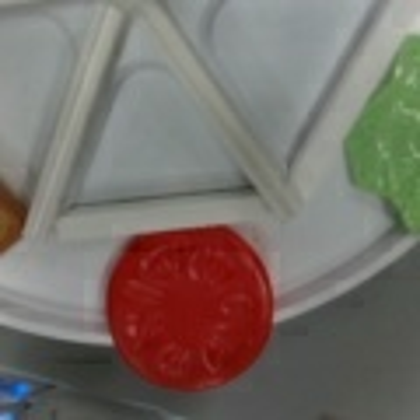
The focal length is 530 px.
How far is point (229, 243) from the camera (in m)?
0.199
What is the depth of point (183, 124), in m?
0.186
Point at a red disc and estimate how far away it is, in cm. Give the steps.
Position in the image: (187, 306)
Opposite edges: (110, 309), (271, 309)
Size in the image = 271 − 110 = 161 px
Real size ≈ 6.2 cm
Depth = focal length × real size / size in the image = 530 × 6.2 / 161 = 20.4 cm
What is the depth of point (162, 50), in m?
0.156
